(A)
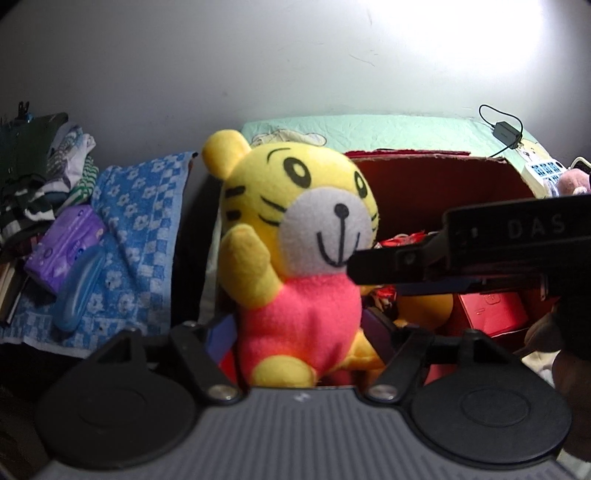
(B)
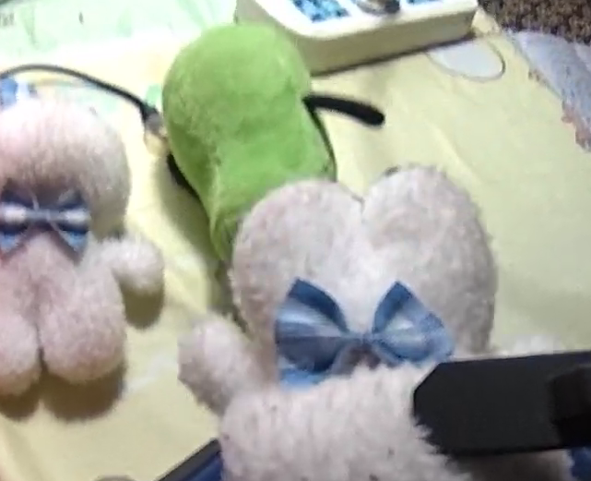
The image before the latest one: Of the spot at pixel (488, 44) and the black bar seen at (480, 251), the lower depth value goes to the black bar seen at (480, 251).
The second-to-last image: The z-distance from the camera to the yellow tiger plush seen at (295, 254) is 15.2 cm.
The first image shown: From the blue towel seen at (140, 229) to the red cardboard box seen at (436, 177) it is 41.9 cm.
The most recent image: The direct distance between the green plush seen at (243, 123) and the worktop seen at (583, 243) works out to 21.4 cm.
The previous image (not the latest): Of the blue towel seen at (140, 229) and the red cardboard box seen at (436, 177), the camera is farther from the blue towel.
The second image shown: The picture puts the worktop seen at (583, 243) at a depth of 37.5 cm.
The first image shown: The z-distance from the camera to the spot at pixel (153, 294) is 31.1 cm.
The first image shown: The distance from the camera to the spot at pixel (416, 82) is 48.8 cm.
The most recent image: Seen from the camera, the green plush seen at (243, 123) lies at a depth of 29.1 cm.
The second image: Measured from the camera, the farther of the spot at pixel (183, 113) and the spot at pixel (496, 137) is the spot at pixel (496, 137).
